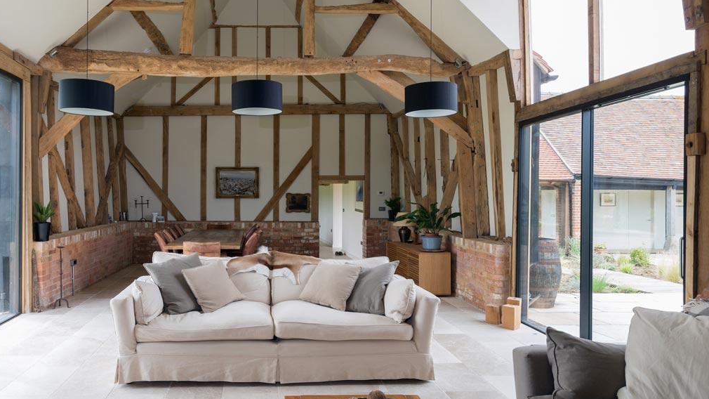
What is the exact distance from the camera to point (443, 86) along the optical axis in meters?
4.74

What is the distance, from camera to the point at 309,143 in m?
10.8

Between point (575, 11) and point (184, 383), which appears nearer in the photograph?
point (184, 383)

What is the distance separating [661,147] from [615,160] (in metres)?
0.51

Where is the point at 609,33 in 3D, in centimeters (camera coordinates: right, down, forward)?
(218, -145, 469)

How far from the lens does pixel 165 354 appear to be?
3682mm

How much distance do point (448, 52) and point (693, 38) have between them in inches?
134

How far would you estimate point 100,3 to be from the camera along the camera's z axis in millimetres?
5843

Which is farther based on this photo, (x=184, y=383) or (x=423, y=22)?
(x=423, y=22)

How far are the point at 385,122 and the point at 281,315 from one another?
298 inches

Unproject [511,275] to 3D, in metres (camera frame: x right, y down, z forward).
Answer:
(1.85, 0.91, 6.38)

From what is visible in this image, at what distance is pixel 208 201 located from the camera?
412 inches

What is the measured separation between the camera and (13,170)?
540cm

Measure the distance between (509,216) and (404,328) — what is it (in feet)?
10.2

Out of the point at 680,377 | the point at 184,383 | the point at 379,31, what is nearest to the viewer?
the point at 680,377

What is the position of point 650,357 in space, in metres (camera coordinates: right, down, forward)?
(1.33, 0.72, 2.52)

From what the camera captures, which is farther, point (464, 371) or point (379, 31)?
point (379, 31)

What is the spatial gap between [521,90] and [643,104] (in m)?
1.75

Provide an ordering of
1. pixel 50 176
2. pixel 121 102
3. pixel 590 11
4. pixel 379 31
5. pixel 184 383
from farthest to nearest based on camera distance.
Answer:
pixel 121 102, pixel 379 31, pixel 50 176, pixel 590 11, pixel 184 383

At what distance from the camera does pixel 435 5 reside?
5.96 m

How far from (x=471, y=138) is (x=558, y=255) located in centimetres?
216

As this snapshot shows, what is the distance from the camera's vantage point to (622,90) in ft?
14.8

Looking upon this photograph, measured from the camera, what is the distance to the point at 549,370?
2762 mm
